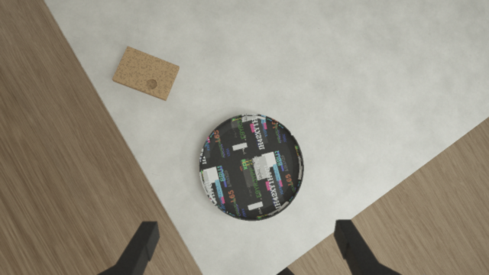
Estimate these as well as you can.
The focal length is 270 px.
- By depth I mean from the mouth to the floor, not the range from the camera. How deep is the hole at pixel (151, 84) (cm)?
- about 0.7 centimetres
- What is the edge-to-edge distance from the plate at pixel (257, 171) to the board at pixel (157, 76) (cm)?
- about 10.2 centimetres
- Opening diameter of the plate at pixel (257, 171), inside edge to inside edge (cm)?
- about 18.9 centimetres
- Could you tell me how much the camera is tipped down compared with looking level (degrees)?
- about 77 deg
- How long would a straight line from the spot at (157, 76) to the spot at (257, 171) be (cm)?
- about 25.2 centimetres
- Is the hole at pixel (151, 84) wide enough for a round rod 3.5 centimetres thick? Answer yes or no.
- no
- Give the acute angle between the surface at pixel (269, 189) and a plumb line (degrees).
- about 90 deg
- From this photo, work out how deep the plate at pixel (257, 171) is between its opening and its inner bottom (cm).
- about 1.4 centimetres
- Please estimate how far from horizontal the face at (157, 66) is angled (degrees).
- about 0 deg
